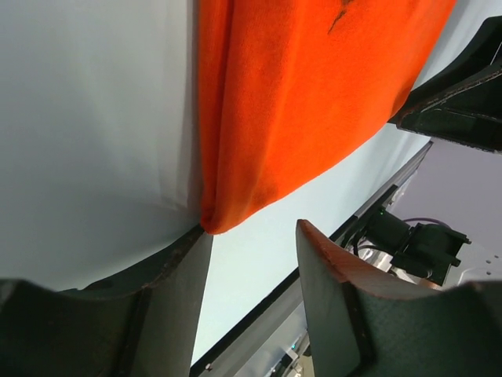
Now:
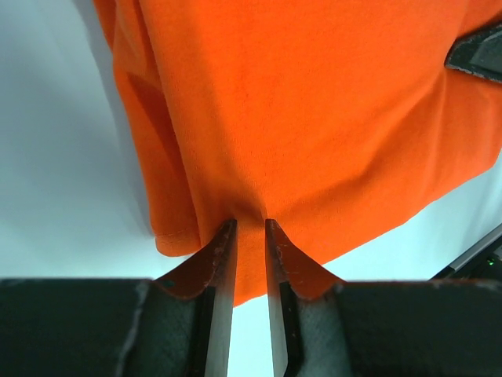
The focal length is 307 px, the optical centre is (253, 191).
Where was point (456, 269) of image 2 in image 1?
[358, 217]
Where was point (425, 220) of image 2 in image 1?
[367, 146]
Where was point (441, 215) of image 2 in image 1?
[375, 147]
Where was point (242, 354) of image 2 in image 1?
hidden
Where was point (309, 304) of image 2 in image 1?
on the gripper
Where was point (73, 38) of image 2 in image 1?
out of view
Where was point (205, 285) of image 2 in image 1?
on the gripper
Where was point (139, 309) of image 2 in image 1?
on the gripper
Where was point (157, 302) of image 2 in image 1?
on the gripper
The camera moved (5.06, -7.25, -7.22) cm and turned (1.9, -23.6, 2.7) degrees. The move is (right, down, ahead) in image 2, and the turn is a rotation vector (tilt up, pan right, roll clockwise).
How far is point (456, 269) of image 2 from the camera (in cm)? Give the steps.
Same point in image 1: (358, 217)
Lens distortion: small
With the camera's turn undone = (358, 217) rotated by (-1.9, 23.6, -2.7) degrees = (537, 226)
Disparity in x = 537 - 456 = 81 px
Pixels from centre = 537 - 253 = 284 px
Depth = (focal length × move right - pixels from centre × move ahead) / disparity = (307 × 5.06 - 284 × (-7.22)) / 81 = (1553.42 - (-2050.48)) / 81 = 3603.9 / 81 = 44.5 cm
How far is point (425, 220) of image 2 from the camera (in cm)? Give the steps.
Same point in image 1: (367, 146)
Lens distortion: small
With the camera's turn undone = (367, 146) rotated by (-1.9, 23.6, -2.7) degrees = (545, 134)
Disparity in x = 545 - 425 = 120 px
Pixels from centre = 545 - 253 = 292 px
Depth = (focal length × move right - pixels from centre × move ahead) / disparity = (307 × 5.06 - 292 × (-7.22)) / 120 = (1553.42 - (-2108.24)) / 120 = 3661.66 / 120 = 30.5 cm
